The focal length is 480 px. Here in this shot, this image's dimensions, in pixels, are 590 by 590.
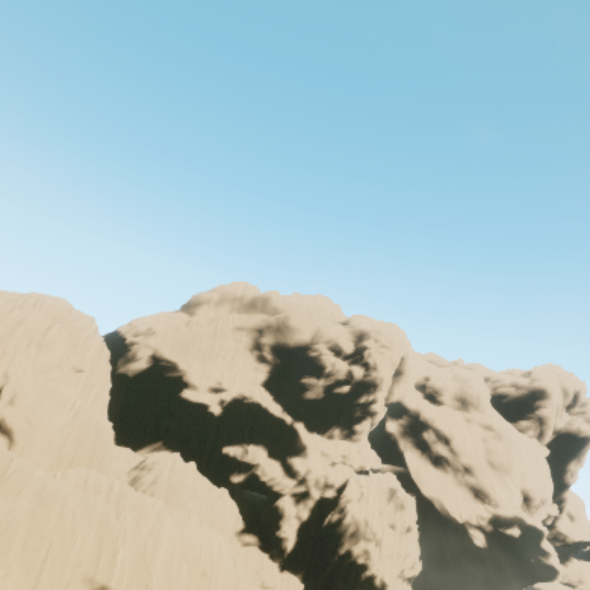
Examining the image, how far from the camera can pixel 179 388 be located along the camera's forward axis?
60.2 m

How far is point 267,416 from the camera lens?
59.8 m

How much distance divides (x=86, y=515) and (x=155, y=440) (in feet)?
99.7

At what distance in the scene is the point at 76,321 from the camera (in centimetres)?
5752

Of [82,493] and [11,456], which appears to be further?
[82,493]

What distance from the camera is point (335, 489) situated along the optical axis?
5512 centimetres

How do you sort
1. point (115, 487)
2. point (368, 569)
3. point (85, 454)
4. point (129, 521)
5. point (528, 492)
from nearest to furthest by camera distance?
point (129, 521) → point (115, 487) → point (85, 454) → point (368, 569) → point (528, 492)

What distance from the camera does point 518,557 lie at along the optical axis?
62.0 m

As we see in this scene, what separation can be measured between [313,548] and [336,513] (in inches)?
174

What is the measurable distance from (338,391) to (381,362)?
7.56 m

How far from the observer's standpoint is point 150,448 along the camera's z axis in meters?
57.6

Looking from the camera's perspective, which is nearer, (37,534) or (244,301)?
(37,534)

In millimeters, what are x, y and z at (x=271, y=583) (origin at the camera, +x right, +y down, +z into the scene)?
(-2137, 28985, 48050)

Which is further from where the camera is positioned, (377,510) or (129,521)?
(377,510)

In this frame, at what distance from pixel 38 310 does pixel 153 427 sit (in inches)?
724

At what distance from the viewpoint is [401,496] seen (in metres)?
61.6

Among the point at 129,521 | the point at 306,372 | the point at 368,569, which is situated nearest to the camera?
the point at 129,521

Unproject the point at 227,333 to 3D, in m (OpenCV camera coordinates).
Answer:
(-9.19, 5.85, 69.10)

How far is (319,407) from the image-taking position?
61941mm

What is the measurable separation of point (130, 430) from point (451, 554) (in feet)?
148

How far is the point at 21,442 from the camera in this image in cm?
3603

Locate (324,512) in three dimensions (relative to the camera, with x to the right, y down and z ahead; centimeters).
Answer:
(353, 2474, 5398)

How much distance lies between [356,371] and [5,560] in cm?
4612
